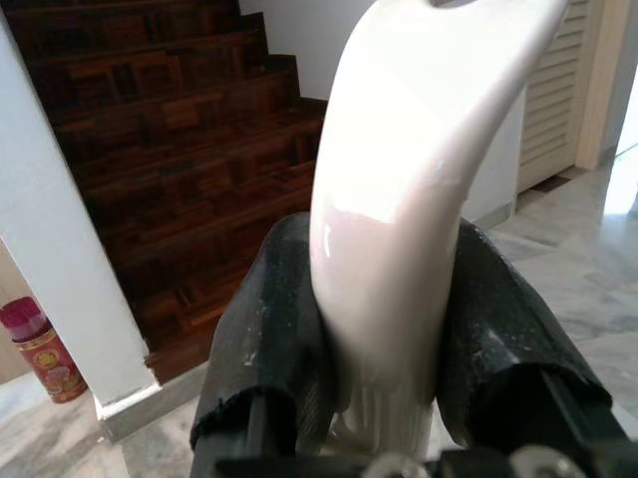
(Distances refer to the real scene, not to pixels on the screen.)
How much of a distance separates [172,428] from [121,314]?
32.2 centimetres

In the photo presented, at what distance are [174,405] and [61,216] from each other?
1.760 feet

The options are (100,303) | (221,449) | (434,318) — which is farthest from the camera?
(100,303)

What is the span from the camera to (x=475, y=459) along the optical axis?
8.2 centimetres

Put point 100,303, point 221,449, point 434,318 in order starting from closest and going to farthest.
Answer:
point 434,318 < point 221,449 < point 100,303

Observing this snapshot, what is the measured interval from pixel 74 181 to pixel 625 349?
1.32 metres

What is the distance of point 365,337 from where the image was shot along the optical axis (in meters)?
0.06

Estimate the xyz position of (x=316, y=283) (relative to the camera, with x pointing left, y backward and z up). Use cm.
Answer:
(0.0, -6.3, -0.8)

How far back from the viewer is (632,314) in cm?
108.8

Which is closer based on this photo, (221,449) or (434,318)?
(434,318)

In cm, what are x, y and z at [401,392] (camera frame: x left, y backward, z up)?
(-1.3, -6.5, -2.6)

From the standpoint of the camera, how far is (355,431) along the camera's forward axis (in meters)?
0.07

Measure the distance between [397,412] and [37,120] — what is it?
886mm

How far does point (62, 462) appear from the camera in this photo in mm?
942

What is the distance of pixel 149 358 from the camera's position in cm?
94.8

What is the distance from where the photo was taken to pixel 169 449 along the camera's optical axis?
0.92 metres

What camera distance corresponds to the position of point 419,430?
0.07m

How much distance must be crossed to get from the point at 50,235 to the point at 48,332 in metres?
0.40

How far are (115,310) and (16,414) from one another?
0.56 m

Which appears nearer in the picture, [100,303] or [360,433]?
[360,433]

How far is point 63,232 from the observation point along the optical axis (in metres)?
0.79

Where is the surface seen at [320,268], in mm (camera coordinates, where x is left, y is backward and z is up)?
(0, -62, -6)
